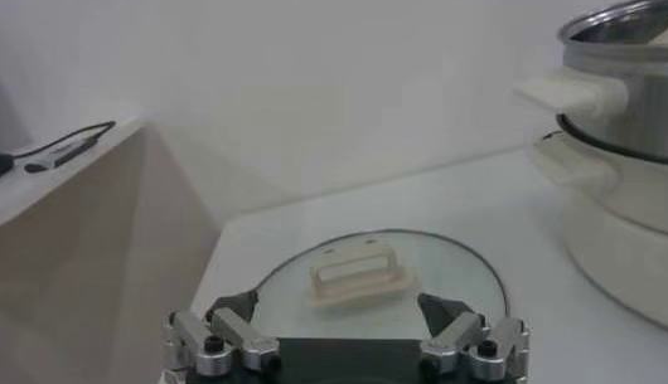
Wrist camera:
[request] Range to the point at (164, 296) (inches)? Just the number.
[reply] 30.8
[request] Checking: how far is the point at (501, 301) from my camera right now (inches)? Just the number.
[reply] 15.3
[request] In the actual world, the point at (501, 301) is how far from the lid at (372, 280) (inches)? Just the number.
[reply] 4.8
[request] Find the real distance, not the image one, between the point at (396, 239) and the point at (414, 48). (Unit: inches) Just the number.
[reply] 11.1
